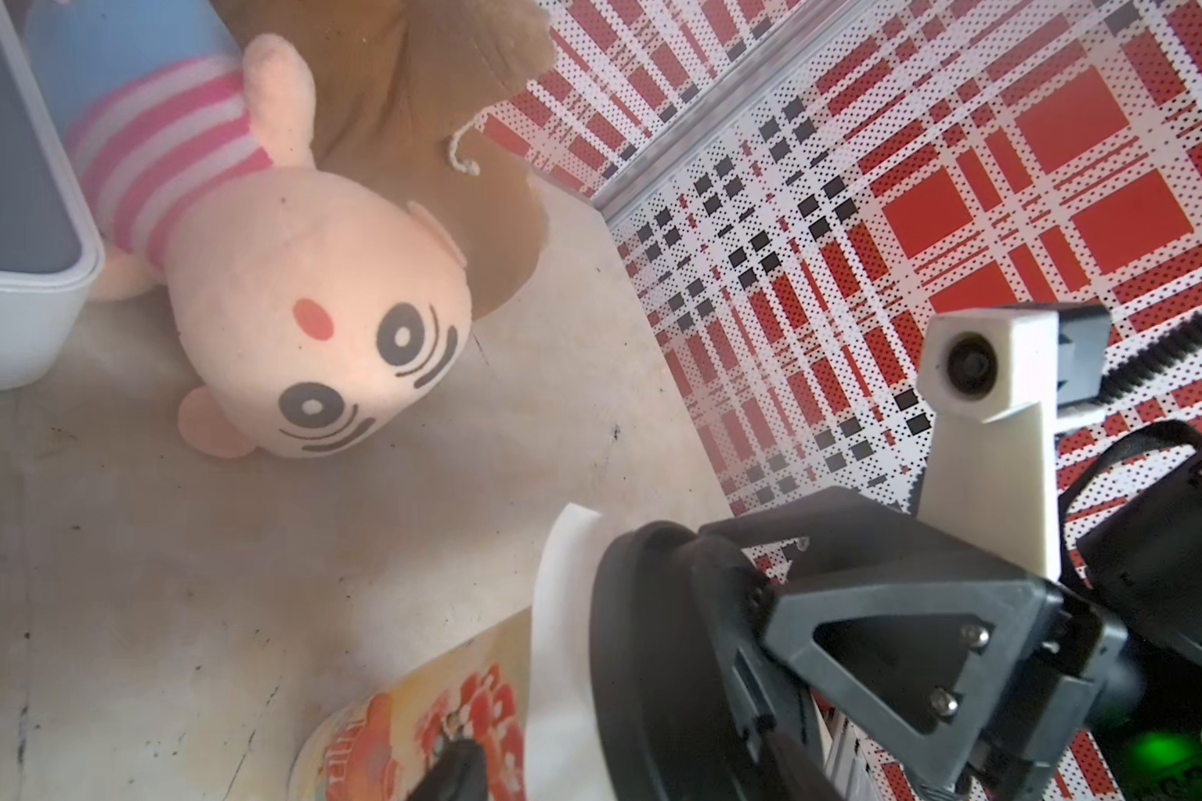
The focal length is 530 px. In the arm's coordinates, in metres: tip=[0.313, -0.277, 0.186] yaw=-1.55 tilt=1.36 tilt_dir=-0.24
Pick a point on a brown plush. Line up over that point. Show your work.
Brown plush: at (411, 63)
Where the gripper would land: (543, 784)
Offset right in the picture ~ -0.100 m
Offset up in the picture ~ 0.272 m
Picture right, in the arm's axes = (cos(yaw), sin(yaw)) = (cos(-1.55), sin(-1.55)) = (0.021, -1.000)
Picture up, in the arm's axes = (-sin(yaw), cos(yaw)) = (1.000, 0.021)
Move = offset right * picture right + offset up * picture up = -0.100 * (0.021, -1.000) + 0.272 * (1.000, 0.021) = (0.270, 0.106) m
New position = tip + move = (0.313, -0.277) + (0.270, 0.106) = (0.583, -0.171) m
Length of the move = sqrt(0.270**2 + 0.106**2) = 0.290 m
Already lined up (within 0.02 m)? 0.290 >= 0.02, so no
